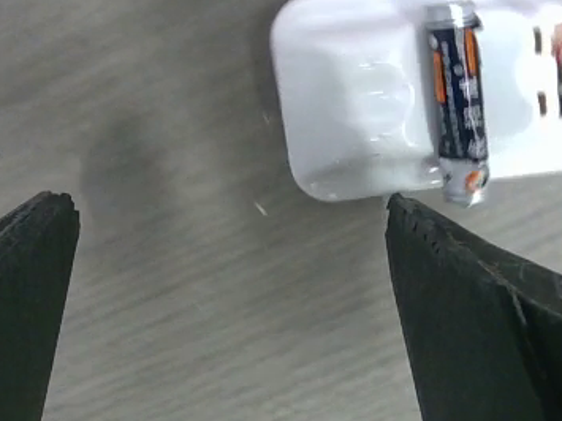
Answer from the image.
> The battery at <453, 22>: left or right of the hand? Answer in a sentence.
To reach the battery at <453, 22>, the hand has to go right.
> How far ahead of your fingertips is the battery at <453, 22>, counting only the way the gripper faces (inches)? Answer in a sentence.
The remaining forward travel before the fingers are even with the battery at <453, 22> is 1.1 inches.
